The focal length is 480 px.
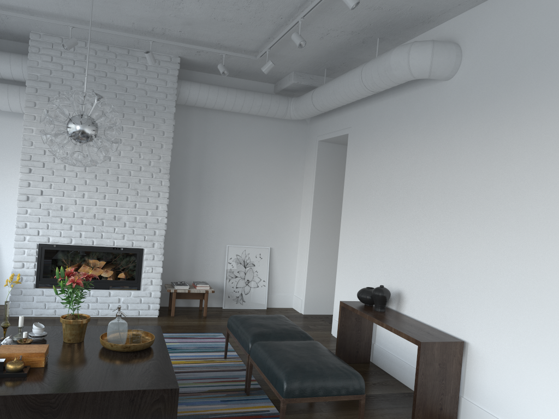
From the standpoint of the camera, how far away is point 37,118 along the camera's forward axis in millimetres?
5463

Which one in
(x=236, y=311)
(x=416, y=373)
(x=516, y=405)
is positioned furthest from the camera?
(x=236, y=311)

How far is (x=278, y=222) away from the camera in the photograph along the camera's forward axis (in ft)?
23.1

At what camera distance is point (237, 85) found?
6.77 meters

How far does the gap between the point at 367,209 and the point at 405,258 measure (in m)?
0.92

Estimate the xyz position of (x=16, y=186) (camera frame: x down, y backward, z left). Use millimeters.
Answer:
(-279, -5955, 3240)

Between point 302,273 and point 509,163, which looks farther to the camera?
point 302,273

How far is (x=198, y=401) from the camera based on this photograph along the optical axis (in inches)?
142

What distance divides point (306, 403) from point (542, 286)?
1.91 m

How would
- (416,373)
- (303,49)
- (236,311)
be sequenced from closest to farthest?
(416,373), (303,49), (236,311)

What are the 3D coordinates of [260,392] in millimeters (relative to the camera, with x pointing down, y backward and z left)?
(1466, -3874, 155)

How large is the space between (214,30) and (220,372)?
130 inches

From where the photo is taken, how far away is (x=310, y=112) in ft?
20.0

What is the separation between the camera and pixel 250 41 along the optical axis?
5146mm

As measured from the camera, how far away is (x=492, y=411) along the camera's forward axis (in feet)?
11.1

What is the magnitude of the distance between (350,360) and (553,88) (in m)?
3.04

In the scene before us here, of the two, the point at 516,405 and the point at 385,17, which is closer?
the point at 516,405

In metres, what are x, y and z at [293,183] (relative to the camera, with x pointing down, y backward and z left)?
(-0.38, -7.10, -0.21)

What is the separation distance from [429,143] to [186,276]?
383cm

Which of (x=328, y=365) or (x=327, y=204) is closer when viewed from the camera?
(x=328, y=365)

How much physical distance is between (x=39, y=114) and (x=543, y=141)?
5.05 m

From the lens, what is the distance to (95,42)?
5639mm

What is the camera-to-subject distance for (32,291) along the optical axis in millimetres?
5520
